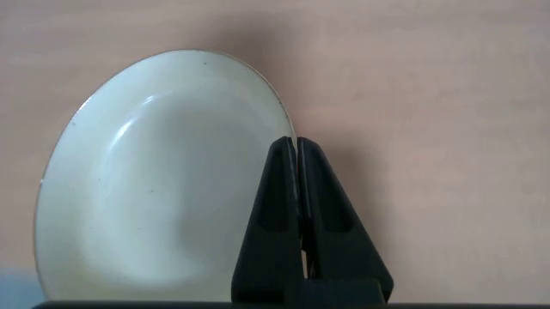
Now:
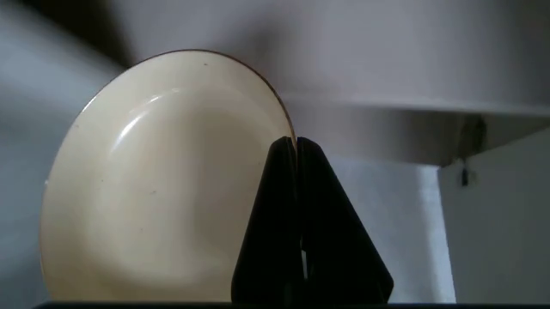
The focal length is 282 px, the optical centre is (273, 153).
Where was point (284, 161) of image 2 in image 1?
on the gripper
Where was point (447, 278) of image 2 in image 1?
out of view
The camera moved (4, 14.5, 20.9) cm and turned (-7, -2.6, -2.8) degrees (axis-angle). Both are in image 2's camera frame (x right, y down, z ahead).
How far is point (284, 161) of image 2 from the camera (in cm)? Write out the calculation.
Match in image 1: it moves with the camera, so can't triangulate
Depth by eye ≈ 9.8 cm
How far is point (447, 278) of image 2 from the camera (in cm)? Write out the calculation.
Match in image 1: out of view, so can't triangulate
Depth by eye ≈ 55.8 cm
